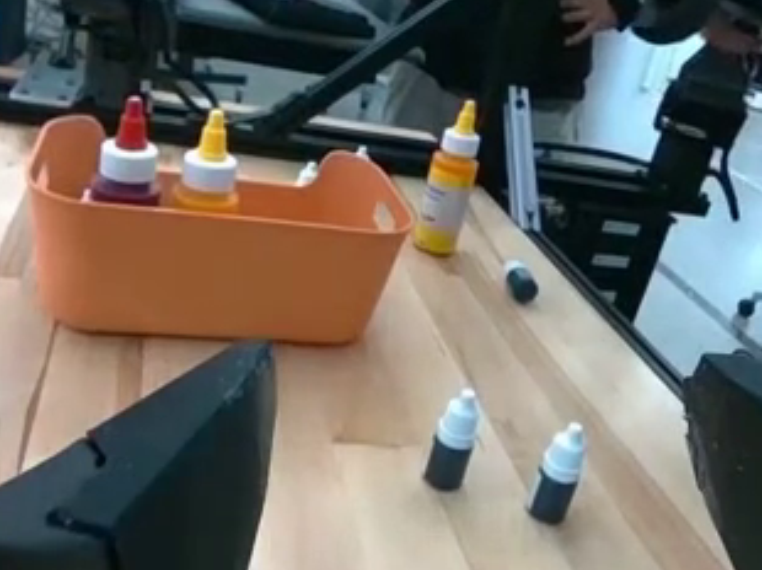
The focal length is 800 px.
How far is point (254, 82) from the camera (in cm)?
93.2
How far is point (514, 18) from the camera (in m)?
0.761
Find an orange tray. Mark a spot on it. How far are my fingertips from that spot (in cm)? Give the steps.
Where the fingertips would meet: at (491, 377), depth ≈ 11.0 cm
Orange tray: at (271, 271), depth ≈ 43.4 cm
Forward = object depth − fingertip depth = 43.4 − 11.0 = 32.4 cm
Right of the fingertips ≈ -9.0 cm
Down from the fingertips ≈ -0.1 cm
Straight-line distance = √(forward² + right² + down²) = √(32.4² + (-9.0)² + (-0.1)²) = 33.6 cm
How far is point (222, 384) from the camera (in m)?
0.088
